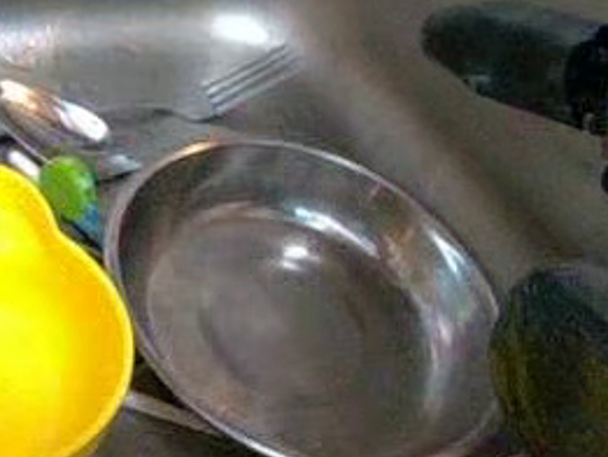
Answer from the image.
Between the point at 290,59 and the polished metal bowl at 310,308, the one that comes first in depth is the polished metal bowl at 310,308.
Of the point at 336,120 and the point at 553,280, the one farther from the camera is the point at 336,120.
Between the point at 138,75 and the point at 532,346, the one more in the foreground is the point at 532,346.
